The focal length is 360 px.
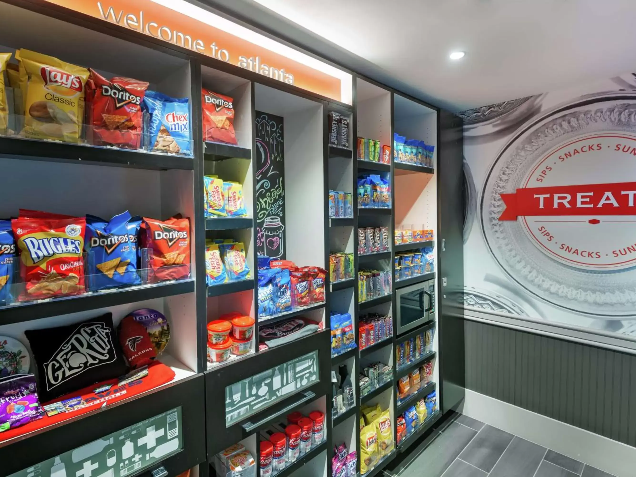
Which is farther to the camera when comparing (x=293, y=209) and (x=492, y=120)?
(x=492, y=120)

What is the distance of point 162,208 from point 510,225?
2.73m

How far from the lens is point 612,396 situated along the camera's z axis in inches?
103

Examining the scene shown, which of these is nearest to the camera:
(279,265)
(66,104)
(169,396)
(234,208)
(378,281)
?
(66,104)

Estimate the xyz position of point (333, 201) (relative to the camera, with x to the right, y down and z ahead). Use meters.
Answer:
(0.09, -0.21, 2.04)

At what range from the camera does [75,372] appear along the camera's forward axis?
125 cm

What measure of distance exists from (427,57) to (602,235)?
72.6 inches

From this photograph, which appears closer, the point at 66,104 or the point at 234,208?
the point at 66,104

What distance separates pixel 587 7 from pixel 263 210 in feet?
5.96

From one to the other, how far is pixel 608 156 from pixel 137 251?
121 inches

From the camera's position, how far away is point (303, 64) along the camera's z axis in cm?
200

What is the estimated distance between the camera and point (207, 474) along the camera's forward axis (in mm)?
1438

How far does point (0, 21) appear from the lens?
1.10 m

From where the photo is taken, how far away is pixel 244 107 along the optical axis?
1.59 metres

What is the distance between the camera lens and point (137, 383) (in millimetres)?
1309

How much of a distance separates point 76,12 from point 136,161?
0.47 metres

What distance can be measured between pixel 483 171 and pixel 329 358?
7.30 ft

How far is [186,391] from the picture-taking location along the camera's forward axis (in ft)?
4.47

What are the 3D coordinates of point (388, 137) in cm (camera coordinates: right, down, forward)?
(48, -69, 245)

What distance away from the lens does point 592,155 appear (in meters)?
2.64

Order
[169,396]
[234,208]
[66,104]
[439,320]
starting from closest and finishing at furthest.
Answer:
[66,104]
[169,396]
[234,208]
[439,320]

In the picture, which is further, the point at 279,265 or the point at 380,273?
the point at 380,273

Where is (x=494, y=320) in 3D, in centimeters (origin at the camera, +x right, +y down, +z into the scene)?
(154, 71, 314)
